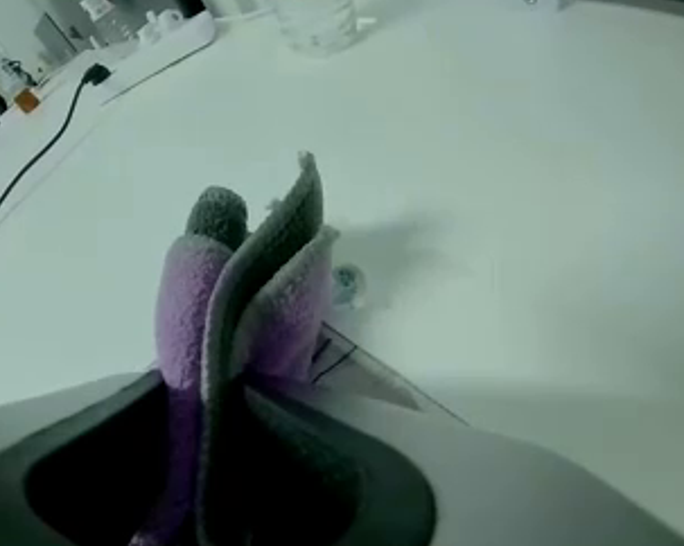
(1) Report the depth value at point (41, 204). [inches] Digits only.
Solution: 10.3
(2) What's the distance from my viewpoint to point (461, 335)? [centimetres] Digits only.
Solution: 12.4
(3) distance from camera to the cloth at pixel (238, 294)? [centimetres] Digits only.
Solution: 9.9
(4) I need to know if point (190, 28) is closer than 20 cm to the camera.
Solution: No
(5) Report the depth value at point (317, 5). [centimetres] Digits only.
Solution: 21.1
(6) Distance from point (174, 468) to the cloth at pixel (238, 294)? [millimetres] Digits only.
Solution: 58
